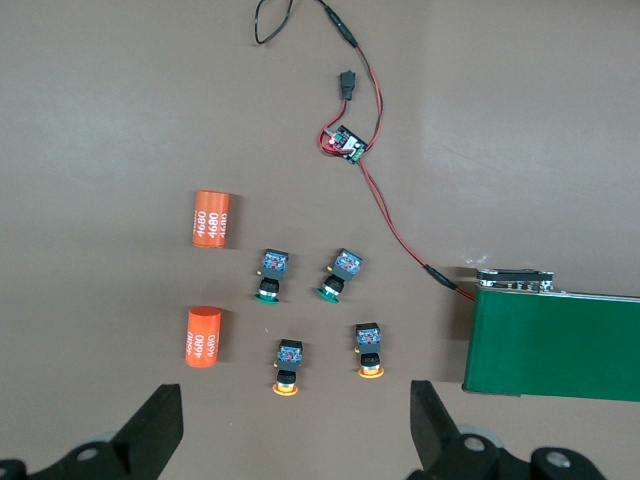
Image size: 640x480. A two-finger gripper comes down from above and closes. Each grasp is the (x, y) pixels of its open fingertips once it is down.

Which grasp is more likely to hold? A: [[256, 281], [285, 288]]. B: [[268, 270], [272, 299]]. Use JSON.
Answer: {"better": "A", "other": "too_narrow"}

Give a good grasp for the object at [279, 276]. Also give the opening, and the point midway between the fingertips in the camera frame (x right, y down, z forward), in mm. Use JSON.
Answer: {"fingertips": [[255, 271], [290, 278]], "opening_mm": 53, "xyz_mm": [-76, 46, 588]}

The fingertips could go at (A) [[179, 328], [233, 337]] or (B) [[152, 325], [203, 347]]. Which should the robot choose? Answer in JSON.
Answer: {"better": "A", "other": "finger_hits_object"}

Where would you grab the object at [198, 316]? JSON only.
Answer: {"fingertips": [[185, 331], [227, 335]]}

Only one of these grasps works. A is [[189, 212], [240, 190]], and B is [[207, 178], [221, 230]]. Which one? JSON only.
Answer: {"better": "A", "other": "finger_hits_object"}

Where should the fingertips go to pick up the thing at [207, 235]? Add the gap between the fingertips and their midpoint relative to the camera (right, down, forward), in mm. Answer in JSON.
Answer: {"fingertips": [[192, 216], [235, 220]], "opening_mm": 63, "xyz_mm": [-160, -38, 569]}

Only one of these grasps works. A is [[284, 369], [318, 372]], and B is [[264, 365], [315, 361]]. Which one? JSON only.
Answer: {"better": "B", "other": "finger_hits_object"}

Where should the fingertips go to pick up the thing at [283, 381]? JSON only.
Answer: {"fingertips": [[271, 363], [305, 366]]}

